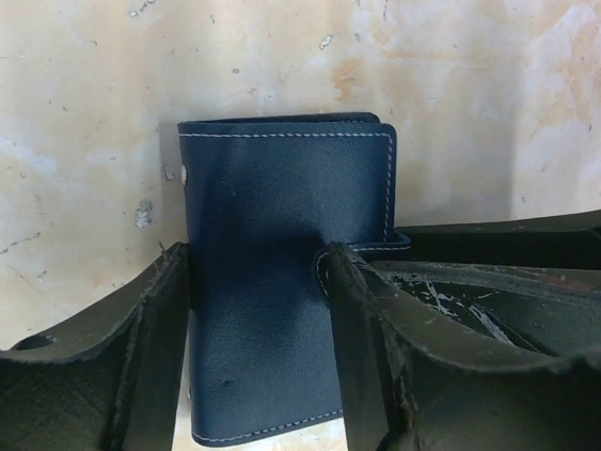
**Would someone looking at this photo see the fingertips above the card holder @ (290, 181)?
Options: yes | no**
no

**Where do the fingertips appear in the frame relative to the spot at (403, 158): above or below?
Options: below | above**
below

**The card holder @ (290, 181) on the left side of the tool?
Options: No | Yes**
No

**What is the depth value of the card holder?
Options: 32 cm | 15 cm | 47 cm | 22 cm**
15 cm

